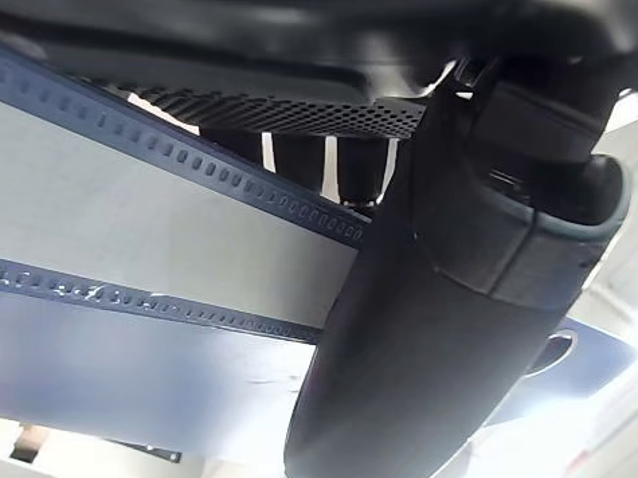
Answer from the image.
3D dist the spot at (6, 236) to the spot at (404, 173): 6.7 centimeters
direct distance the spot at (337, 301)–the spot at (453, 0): 4.3 centimeters
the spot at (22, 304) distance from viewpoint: 8.4 centimeters
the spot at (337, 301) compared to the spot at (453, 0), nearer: the spot at (453, 0)
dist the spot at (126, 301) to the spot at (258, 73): 5.2 centimeters
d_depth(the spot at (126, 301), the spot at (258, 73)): 2.6 centimeters
